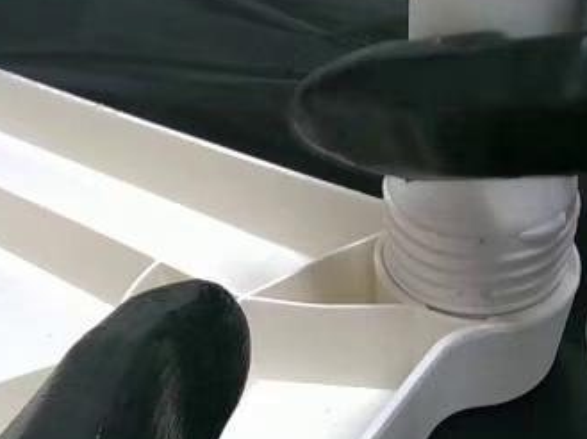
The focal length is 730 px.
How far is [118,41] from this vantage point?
38.8 cm

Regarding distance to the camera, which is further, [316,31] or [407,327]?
[316,31]

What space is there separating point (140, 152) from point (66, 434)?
21.7 centimetres

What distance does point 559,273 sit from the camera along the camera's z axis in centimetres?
18.0

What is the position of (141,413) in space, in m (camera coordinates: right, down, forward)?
(-0.014, 0.018, 0.068)

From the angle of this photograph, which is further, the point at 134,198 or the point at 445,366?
the point at 134,198

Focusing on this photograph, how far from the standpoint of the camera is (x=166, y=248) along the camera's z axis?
0.806ft

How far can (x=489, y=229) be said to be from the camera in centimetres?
16.8

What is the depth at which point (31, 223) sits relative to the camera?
24.4 cm

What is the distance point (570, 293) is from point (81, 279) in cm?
14.8

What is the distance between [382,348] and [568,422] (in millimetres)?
51

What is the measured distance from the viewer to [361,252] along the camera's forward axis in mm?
202

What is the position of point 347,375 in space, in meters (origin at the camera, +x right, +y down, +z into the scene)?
(0.014, 0.041, 0.190)

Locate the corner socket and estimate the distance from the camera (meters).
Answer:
(475, 261), 0.172 meters

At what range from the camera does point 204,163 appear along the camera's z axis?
0.837ft

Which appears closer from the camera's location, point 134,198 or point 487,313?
point 487,313

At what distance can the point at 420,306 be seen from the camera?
0.595 ft

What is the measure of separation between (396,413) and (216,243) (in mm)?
108
